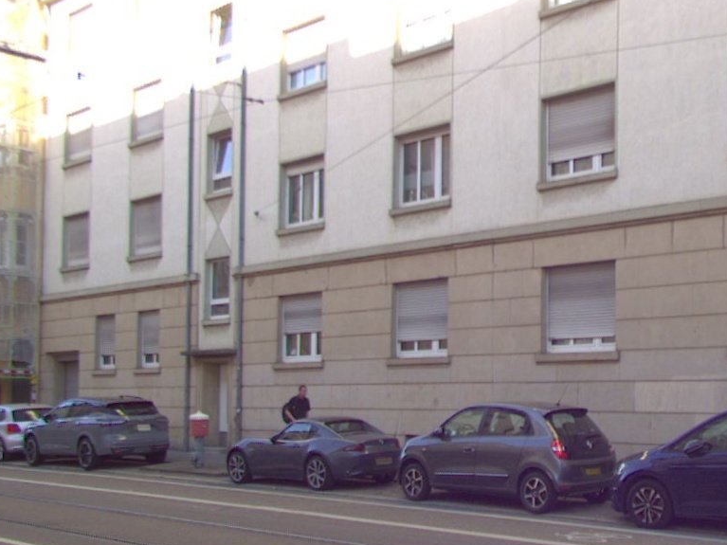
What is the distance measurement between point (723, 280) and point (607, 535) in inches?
244

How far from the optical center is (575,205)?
17.5m

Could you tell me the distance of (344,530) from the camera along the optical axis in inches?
434

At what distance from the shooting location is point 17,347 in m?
33.0

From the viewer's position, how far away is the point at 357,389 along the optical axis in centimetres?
2163

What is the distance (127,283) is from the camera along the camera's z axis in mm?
29752

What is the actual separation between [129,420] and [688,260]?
43.4ft

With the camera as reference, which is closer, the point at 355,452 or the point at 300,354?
the point at 355,452

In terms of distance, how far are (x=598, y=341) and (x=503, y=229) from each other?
10.1 feet

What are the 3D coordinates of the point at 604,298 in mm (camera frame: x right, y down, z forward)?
(4430, 418, 17061)

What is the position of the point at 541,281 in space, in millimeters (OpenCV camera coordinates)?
(3422, 144, 17999)

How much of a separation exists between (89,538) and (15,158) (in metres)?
25.1

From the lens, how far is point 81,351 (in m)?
31.4

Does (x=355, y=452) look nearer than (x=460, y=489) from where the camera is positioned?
No

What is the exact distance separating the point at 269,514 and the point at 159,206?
17382 mm

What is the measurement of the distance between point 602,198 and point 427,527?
8019 mm

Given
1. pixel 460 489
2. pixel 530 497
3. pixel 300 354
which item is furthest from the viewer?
pixel 300 354

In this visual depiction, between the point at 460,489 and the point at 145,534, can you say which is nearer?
the point at 145,534

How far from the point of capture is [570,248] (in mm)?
17539

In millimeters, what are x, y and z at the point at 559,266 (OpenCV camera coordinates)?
(3699, -139, 17657)

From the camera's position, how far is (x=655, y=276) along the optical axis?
1606 centimetres

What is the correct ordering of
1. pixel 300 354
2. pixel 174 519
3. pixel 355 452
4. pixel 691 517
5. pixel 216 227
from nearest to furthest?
1. pixel 691 517
2. pixel 174 519
3. pixel 355 452
4. pixel 300 354
5. pixel 216 227

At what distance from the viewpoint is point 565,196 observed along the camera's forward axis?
58.2 ft
